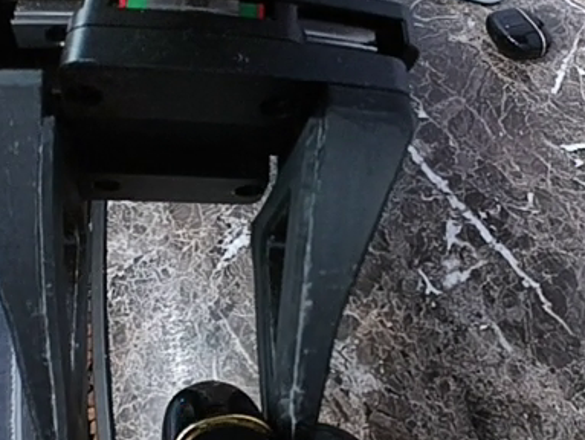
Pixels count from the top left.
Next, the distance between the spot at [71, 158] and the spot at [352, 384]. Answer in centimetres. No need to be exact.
18 centimetres

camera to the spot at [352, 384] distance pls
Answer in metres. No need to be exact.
0.24 metres

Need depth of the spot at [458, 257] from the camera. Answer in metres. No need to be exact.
0.27 metres

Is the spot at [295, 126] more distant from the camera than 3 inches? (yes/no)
yes

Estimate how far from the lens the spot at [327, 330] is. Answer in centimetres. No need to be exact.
10 centimetres

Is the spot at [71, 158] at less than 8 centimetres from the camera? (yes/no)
no

